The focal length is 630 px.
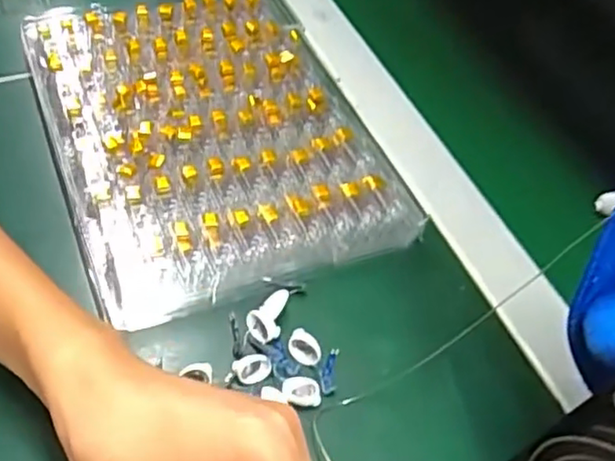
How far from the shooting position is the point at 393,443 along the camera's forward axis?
1.069ft

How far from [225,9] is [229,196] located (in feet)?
0.600

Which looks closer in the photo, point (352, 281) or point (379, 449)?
point (379, 449)

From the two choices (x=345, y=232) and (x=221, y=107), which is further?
(x=221, y=107)

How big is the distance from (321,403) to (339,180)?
141 mm

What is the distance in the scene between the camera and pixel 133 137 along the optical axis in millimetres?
384

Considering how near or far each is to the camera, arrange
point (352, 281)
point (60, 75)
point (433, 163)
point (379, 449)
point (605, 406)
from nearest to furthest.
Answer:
point (605, 406)
point (379, 449)
point (352, 281)
point (60, 75)
point (433, 163)

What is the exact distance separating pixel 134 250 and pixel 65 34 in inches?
7.97

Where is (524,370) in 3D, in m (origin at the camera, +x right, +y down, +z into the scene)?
(0.112, 0.074, 0.362)

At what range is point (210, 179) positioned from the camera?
1.251 ft

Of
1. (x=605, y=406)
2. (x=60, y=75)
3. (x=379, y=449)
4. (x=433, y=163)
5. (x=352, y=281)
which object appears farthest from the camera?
(x=433, y=163)

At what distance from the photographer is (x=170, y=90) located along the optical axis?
423mm

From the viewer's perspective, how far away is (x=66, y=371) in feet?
0.808

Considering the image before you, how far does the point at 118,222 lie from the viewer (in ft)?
1.164

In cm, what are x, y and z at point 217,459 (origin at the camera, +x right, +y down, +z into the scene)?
(-3.3, 8.0, 22.0)

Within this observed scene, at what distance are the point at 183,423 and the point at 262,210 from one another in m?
0.168

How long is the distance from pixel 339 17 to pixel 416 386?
335mm

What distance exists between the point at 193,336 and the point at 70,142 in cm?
14.9

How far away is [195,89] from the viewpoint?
1.406 feet

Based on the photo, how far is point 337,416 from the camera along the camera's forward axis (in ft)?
1.081

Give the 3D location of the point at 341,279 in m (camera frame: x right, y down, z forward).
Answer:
(0.017, 0.028, 0.375)

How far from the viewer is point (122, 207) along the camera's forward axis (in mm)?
361
